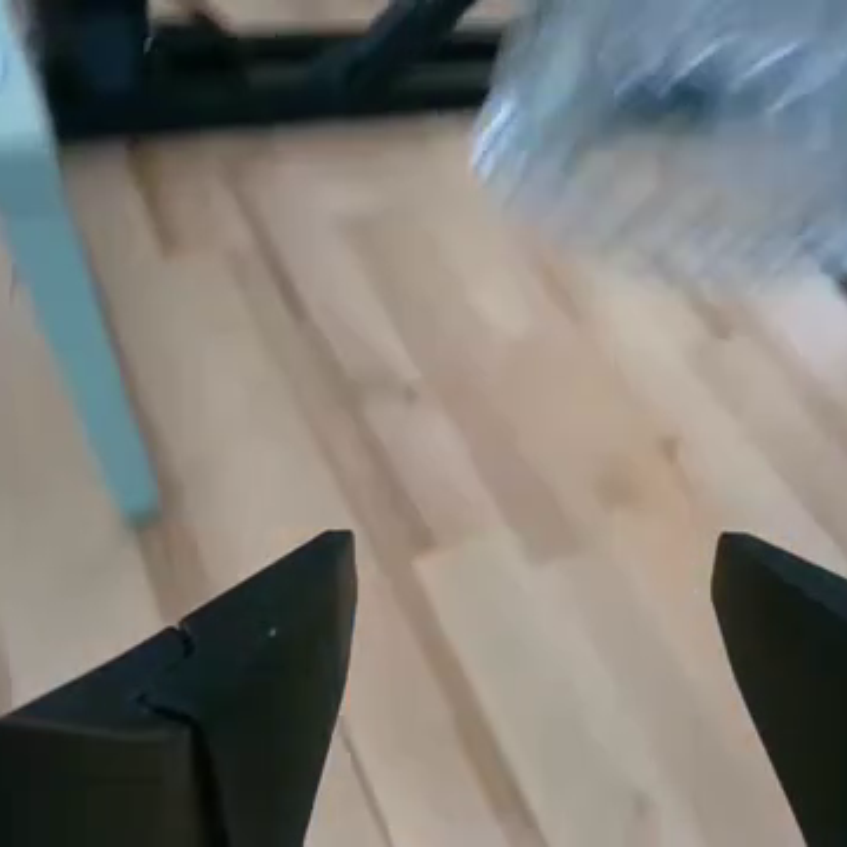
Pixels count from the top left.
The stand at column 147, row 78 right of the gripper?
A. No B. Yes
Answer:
A. No
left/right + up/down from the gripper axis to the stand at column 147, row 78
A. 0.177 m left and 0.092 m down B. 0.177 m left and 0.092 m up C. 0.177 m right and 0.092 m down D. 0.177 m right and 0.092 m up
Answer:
B. 0.177 m left and 0.092 m up
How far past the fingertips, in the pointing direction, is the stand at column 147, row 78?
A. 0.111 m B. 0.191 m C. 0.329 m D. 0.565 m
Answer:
C. 0.329 m
